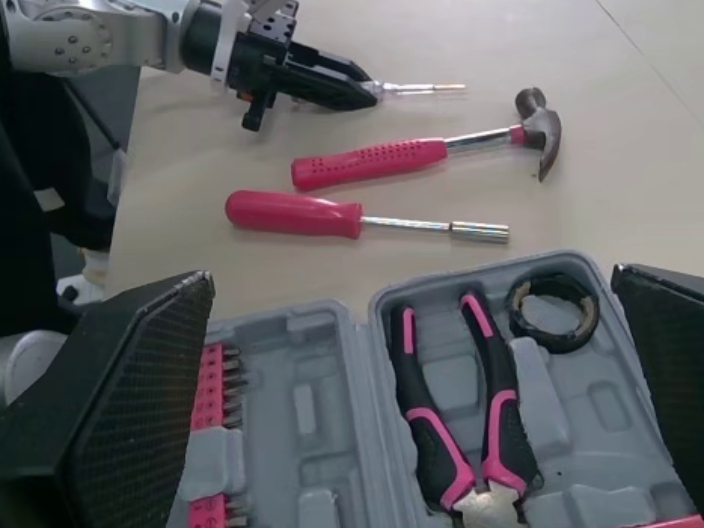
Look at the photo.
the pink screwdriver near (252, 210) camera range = 0.38 meters
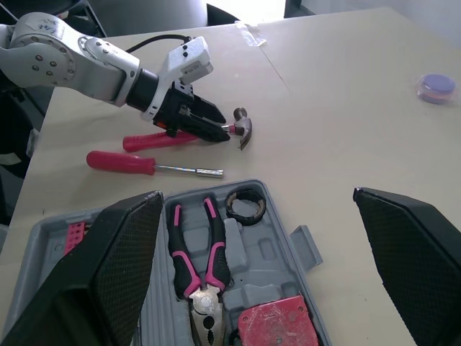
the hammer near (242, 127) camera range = 0.41 meters
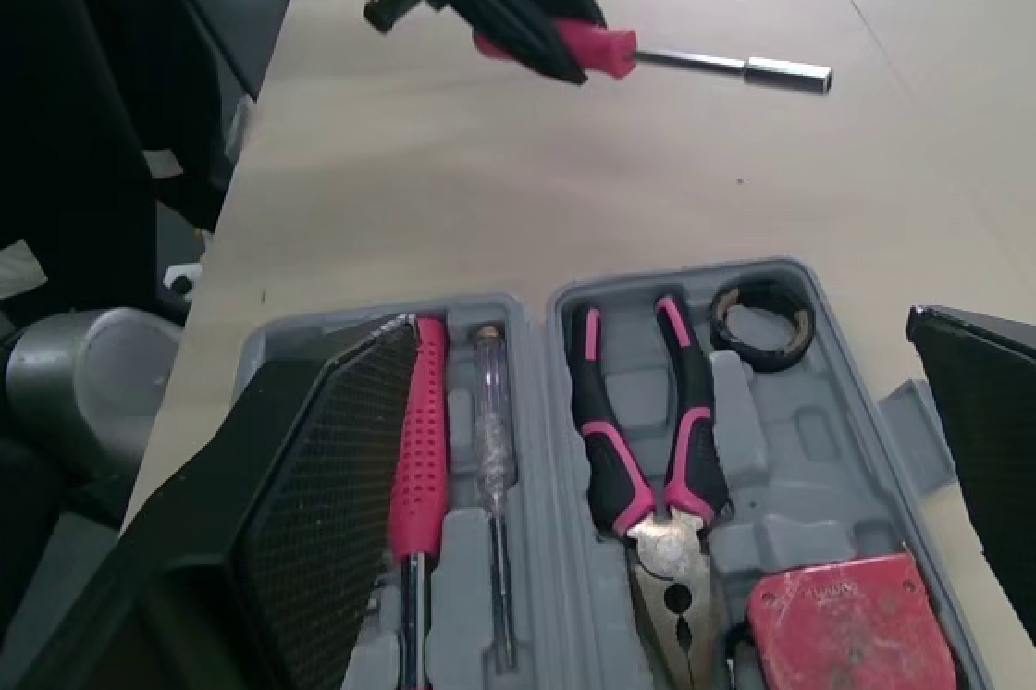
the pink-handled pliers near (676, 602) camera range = 0.23 meters
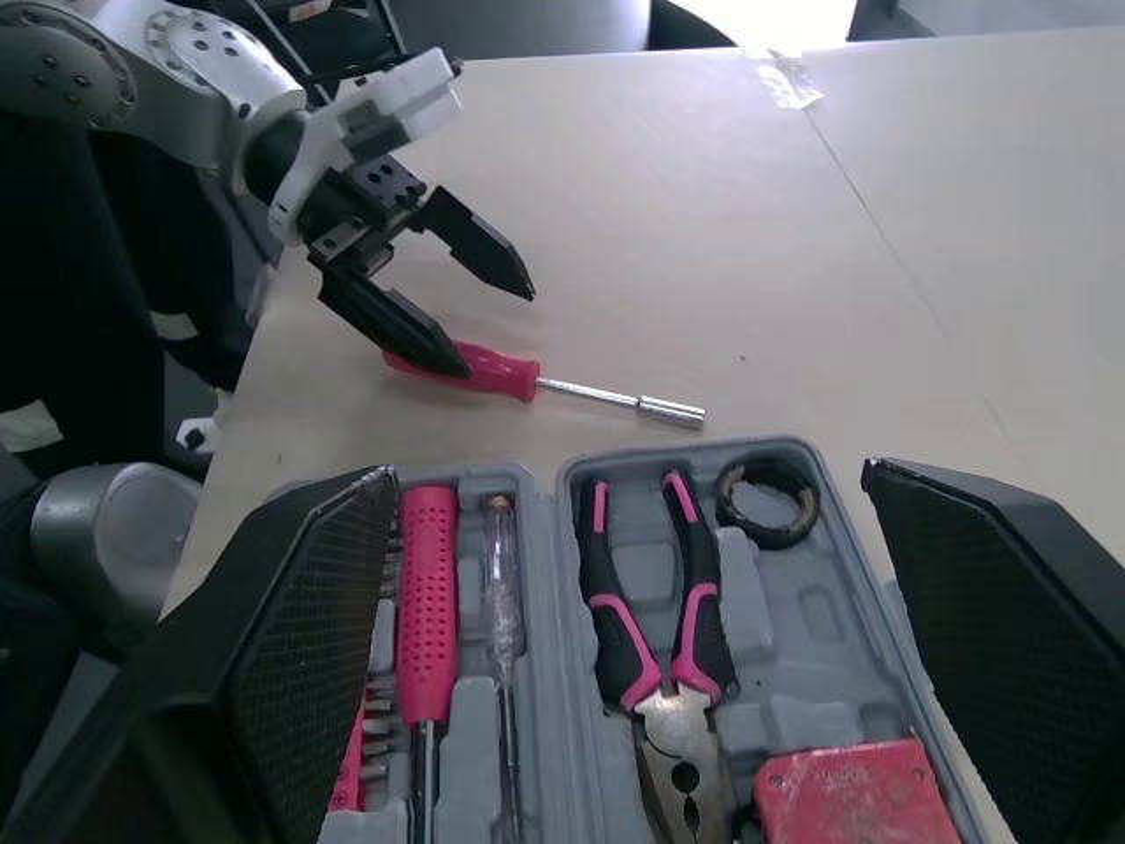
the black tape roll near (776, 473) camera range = 0.31 meters
